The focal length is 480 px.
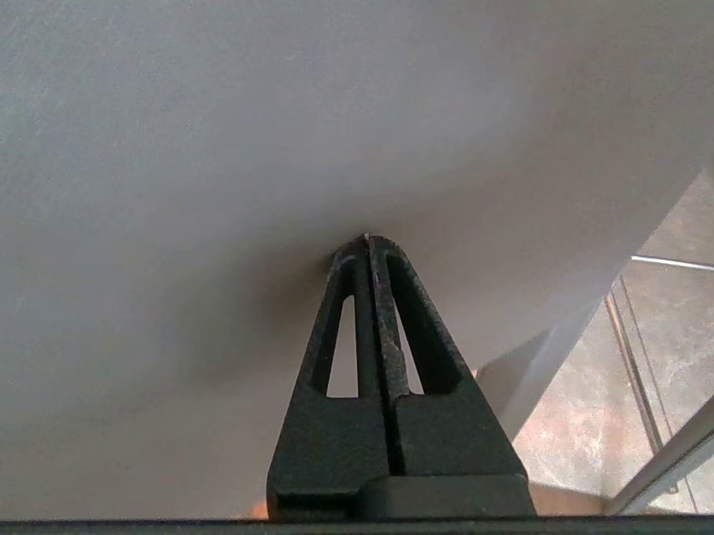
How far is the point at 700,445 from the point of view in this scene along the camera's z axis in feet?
1.856

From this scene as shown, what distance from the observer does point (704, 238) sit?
1.288 meters

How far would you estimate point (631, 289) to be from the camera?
1.130m

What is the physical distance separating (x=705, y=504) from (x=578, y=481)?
0.197 metres

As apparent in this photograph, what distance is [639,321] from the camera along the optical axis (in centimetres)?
106.2

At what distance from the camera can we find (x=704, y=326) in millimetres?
1067

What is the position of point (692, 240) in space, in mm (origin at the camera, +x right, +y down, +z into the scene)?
(857, -69, 1279)

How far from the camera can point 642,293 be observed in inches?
44.23

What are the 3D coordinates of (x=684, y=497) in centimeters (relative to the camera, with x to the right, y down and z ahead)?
(52.3, 36.8, 79.5)

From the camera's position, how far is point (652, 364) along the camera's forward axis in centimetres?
98.2

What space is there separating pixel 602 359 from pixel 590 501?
30.1 centimetres

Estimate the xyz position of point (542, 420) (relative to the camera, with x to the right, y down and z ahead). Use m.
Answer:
(0.329, 0.273, 0.873)

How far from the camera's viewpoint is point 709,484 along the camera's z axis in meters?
0.815

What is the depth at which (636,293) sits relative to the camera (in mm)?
1122
